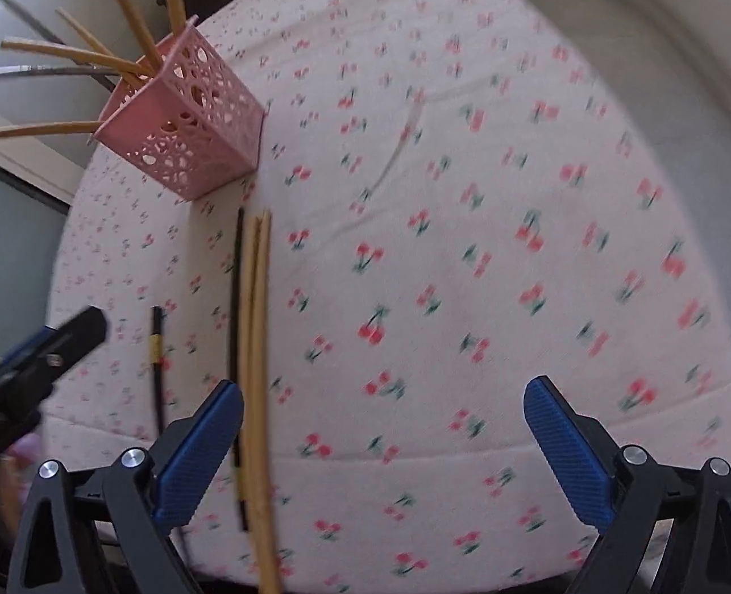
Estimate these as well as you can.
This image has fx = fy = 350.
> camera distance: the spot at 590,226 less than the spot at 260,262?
yep
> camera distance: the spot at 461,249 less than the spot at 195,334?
yep
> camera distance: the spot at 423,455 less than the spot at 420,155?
yep
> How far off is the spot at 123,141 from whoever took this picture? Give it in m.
0.162
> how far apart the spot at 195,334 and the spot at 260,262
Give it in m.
0.067
